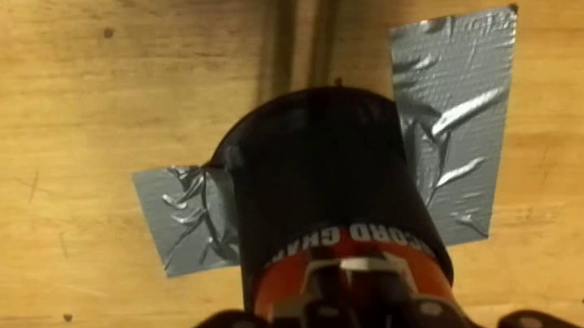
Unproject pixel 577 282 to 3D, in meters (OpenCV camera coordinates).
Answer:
(0.159, 0.067, 0.348)

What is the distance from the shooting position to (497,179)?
0.29m

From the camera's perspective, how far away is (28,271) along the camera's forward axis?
0.29m

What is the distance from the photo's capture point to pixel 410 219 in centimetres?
22.0

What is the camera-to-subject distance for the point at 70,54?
0.23 metres

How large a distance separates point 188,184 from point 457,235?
141mm

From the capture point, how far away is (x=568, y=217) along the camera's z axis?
1.034ft

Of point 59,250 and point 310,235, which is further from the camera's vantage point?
point 59,250

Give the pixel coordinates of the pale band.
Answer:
(364, 264)

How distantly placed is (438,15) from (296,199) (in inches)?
3.57

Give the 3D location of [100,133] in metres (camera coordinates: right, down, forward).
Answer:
(-0.082, -0.013, 0.250)

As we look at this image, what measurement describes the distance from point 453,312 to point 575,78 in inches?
6.81

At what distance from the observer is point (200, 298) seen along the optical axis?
319 mm

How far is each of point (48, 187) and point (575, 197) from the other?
0.830 ft

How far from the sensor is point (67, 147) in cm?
25.1

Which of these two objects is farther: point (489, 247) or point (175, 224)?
point (489, 247)

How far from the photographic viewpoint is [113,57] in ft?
0.76

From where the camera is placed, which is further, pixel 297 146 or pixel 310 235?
pixel 297 146
